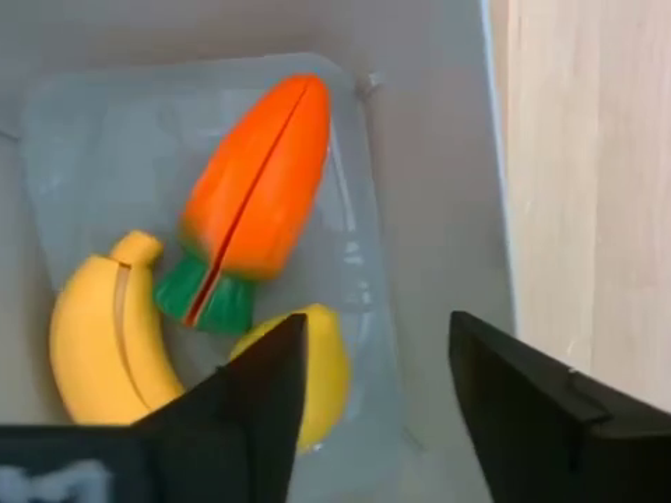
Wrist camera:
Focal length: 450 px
The point at (414, 456) nearer to the lens than the orange carrot near (256, 182)? Answer: no
The point at (488, 333) nearer to the lens than the round yellow fruit near (325, 370)? Answer: yes
The point at (113, 350) nearer to the lens than the point at (632, 44)? Answer: yes
